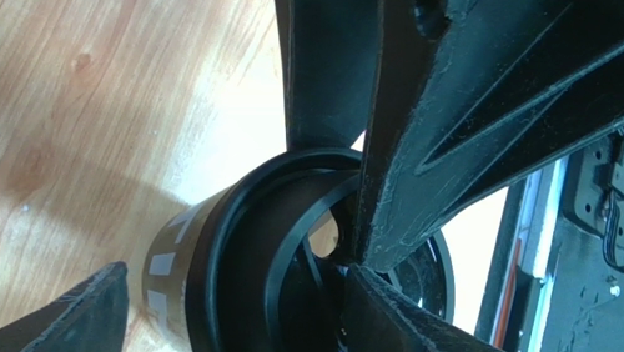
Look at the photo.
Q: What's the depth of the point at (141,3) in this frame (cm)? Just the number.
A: 23
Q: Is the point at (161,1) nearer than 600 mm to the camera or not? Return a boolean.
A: True
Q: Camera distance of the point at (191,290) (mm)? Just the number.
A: 135
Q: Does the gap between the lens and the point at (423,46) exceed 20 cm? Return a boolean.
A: False
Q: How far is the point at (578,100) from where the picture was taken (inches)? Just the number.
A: 5
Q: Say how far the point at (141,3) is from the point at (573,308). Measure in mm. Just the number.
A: 336
